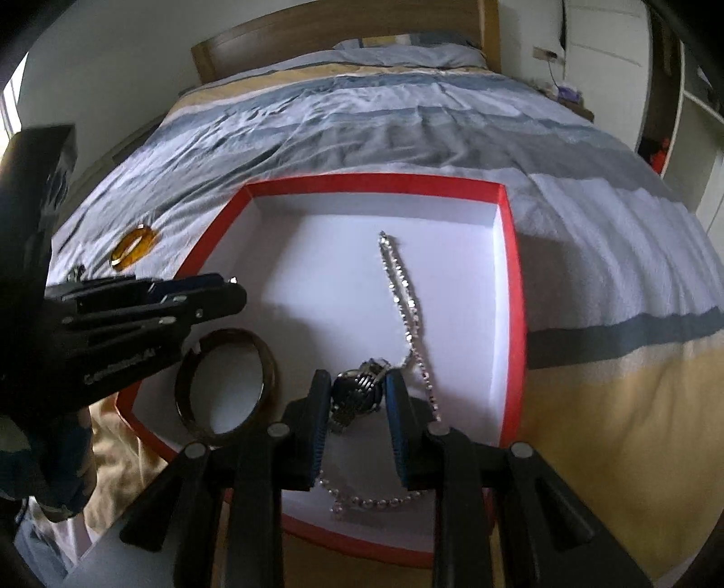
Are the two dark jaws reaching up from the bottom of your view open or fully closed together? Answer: Open, with a gap
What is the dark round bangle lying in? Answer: The red-rimmed white container
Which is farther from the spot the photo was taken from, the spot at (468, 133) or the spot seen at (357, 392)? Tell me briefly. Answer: The spot at (468, 133), by depth.
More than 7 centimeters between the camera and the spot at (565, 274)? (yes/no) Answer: yes
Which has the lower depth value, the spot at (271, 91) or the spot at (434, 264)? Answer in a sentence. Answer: The spot at (434, 264) is closer to the camera.
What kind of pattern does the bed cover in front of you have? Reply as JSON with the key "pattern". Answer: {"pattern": "stripes"}
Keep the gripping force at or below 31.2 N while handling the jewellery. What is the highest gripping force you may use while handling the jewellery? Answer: 31.2 N
